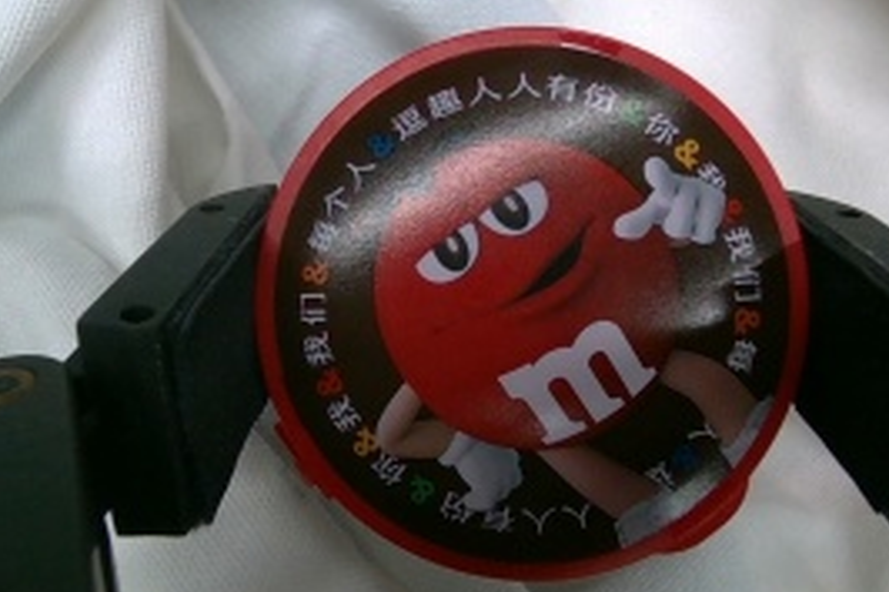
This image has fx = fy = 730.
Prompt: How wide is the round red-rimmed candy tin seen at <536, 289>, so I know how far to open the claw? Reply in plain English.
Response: My estimate is 6.6 cm.

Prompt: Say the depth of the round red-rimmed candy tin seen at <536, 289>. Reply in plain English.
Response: Depth: 8.7 cm.

